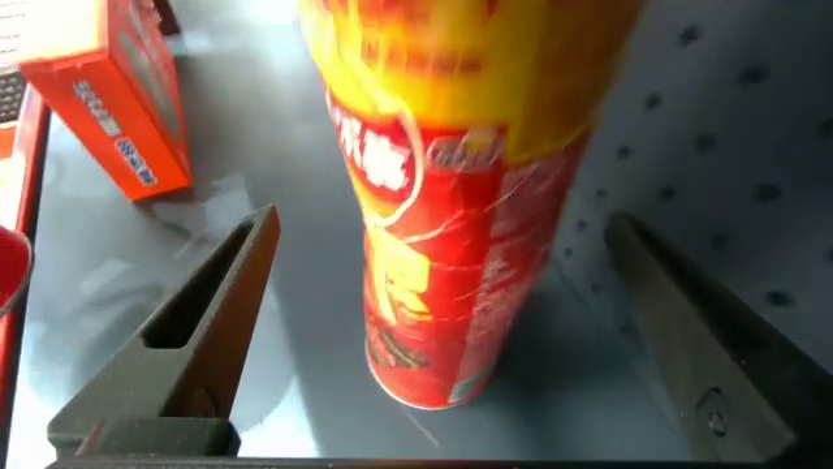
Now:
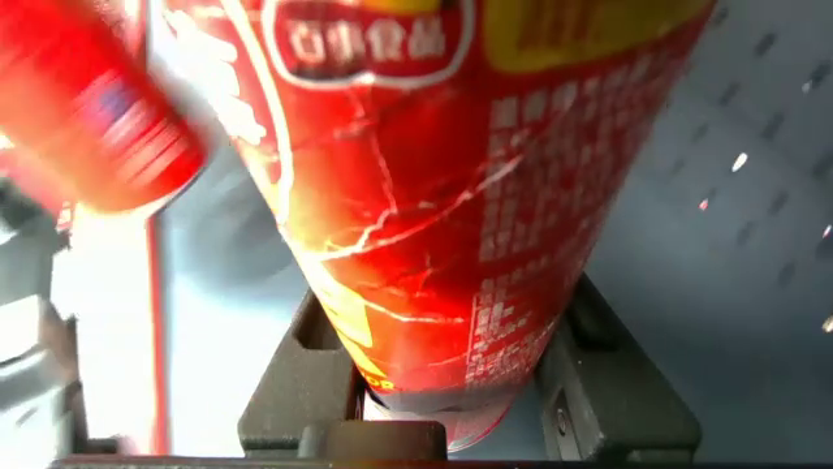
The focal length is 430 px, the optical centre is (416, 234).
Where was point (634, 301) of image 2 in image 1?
[525, 400]
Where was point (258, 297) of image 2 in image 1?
hidden
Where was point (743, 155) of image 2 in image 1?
hidden
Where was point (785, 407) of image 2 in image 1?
out of view
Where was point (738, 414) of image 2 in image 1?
out of view
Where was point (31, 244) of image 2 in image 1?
out of view
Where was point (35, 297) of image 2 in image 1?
out of view
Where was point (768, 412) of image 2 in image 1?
out of view
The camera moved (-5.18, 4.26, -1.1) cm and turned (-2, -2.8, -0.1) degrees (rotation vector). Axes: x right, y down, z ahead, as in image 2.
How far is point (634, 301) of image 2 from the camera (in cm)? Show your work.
Same point in image 1: (525, 400)
Lens distortion: small
With the camera's turn undone = (525, 400) rotated by (2, 2.8, 0.1) degrees = (546, 385)
Parallax in x = 546 − 634 = -88 px
Pixels from centre = 546 − 416 = 130 px
Depth = (focal length × move right − pixels from centre × move ahead) / parallax = (430 × (-5.18) − 130 × (-1.1)) / (-88) = (-2227.4 − (-143)) / (-88) = -2084.4 / (-88) = 23.7 cm
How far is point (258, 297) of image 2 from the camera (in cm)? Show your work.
Same point in image 1: hidden, so can't triangulate
Estimated depth ≈ 23.6 cm
